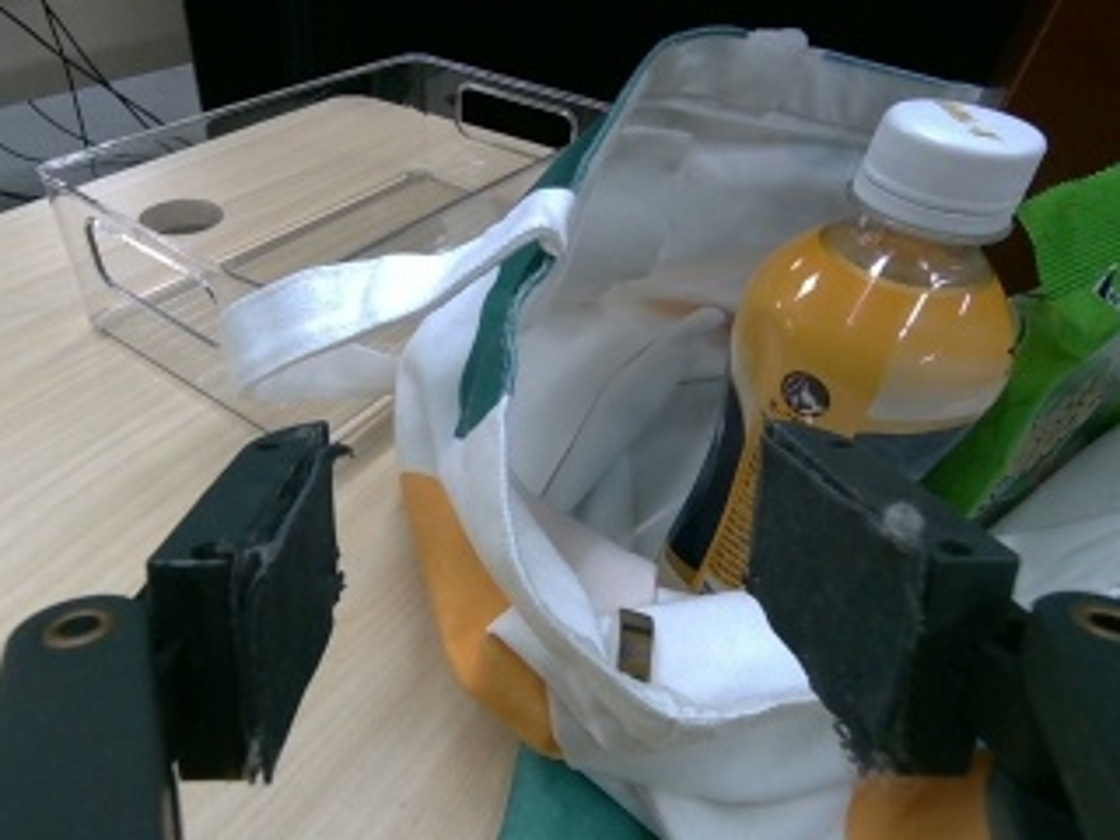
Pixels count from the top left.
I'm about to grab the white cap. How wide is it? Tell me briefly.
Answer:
Maybe 3.0 cm.
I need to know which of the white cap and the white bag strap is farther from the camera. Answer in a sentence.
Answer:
The farther one is the white bag strap.
